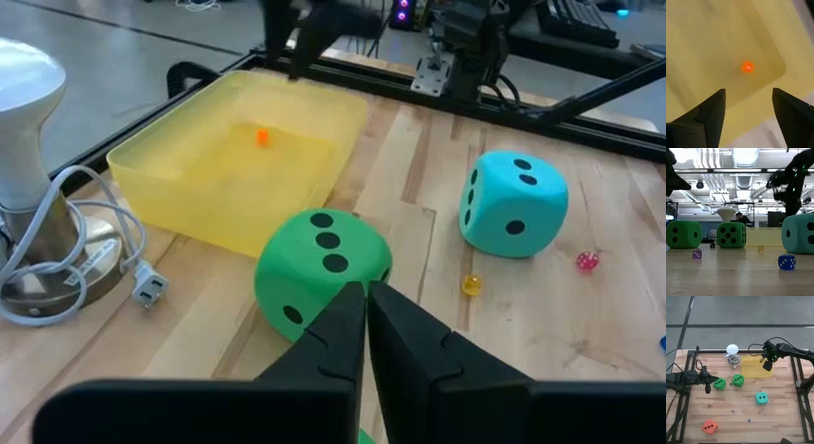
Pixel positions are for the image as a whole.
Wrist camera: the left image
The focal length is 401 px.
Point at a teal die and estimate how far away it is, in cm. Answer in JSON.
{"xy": [512, 203], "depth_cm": 35.7}
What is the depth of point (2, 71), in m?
0.21
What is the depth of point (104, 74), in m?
2.66
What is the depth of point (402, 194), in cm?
46.4
